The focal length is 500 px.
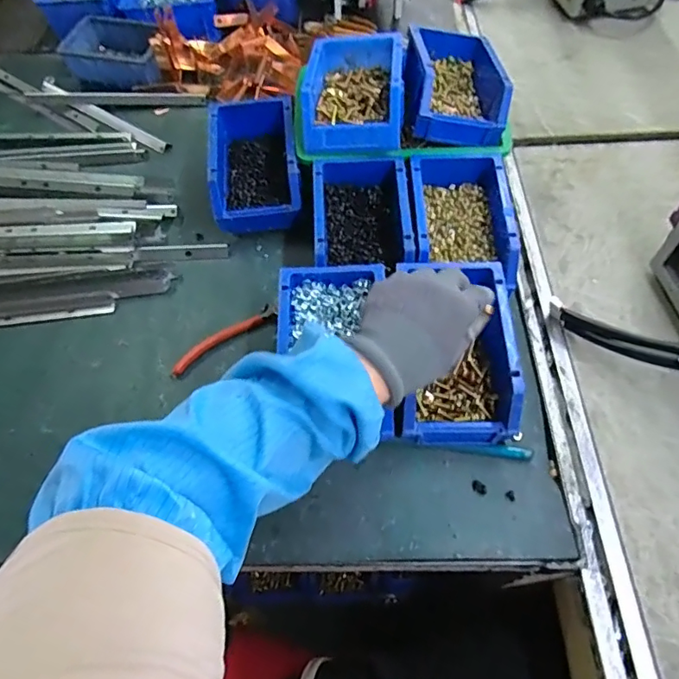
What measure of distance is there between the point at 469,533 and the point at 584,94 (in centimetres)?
66.0

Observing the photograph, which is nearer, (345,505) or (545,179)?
(345,505)

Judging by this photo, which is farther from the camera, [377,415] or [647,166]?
[647,166]

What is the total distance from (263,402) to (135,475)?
0.291ft

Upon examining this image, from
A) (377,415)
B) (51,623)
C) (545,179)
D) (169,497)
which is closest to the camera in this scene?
(51,623)

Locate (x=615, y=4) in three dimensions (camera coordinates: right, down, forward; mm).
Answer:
(448, -543, 819)

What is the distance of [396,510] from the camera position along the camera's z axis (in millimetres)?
437

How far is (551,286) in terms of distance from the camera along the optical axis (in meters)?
0.57

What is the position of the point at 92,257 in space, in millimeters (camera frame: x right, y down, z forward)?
(-283, -95, 580)

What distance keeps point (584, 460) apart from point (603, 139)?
465mm

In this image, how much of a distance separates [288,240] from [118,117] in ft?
1.16

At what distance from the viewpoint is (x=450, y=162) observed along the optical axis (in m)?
0.56

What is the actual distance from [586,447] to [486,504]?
0.399ft

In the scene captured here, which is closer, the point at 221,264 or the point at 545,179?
the point at 221,264

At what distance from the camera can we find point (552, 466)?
0.45 metres

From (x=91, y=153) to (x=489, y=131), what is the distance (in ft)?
1.72

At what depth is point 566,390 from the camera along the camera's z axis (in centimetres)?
50.8

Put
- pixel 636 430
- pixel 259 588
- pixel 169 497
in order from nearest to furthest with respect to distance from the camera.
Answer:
pixel 169 497 < pixel 636 430 < pixel 259 588

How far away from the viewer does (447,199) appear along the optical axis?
22.48 inches

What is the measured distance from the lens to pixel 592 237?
613 millimetres

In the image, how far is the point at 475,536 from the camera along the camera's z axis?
1.385 feet

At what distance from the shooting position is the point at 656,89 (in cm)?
73.7

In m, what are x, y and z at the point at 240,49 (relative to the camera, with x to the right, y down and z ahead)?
(-0.150, -0.438, 0.763)
